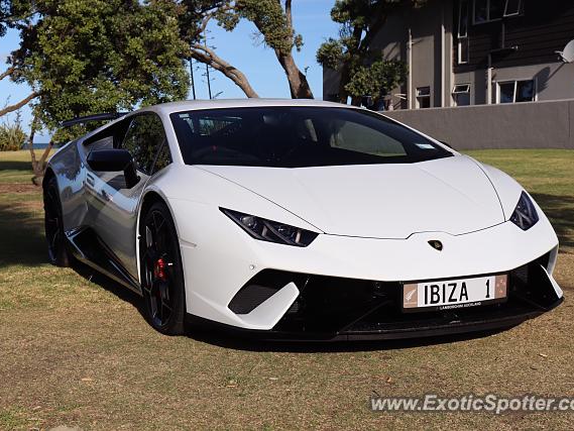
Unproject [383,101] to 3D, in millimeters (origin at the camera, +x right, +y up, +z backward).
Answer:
(3884, 4572, -32702)

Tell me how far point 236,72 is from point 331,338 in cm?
2614

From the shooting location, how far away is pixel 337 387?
11.2 feet

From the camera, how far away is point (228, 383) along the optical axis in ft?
11.5

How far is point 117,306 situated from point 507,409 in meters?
2.74

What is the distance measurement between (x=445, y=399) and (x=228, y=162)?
5.97 feet

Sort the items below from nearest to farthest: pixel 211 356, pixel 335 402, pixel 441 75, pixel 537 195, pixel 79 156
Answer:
pixel 335 402, pixel 211 356, pixel 79 156, pixel 537 195, pixel 441 75

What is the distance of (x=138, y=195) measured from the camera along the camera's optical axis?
4.68m

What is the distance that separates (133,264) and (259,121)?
114 centimetres

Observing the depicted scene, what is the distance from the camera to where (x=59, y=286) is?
573 cm

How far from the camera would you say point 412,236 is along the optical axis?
372 cm

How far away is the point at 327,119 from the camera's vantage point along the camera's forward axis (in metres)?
5.18

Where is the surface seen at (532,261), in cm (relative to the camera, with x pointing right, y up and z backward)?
(116, -22, -387)

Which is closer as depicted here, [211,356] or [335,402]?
[335,402]

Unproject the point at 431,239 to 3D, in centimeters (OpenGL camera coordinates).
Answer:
(66, -11, -372)

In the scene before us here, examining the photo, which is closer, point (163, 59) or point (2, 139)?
point (163, 59)

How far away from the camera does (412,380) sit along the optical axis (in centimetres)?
347

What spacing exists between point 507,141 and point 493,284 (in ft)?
71.2

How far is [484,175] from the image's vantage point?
4460mm

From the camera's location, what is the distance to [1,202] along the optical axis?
40.0ft

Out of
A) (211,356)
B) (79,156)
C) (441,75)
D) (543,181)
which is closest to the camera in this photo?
(211,356)

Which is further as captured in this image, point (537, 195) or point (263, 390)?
point (537, 195)

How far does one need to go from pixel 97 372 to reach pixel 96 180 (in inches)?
82.4
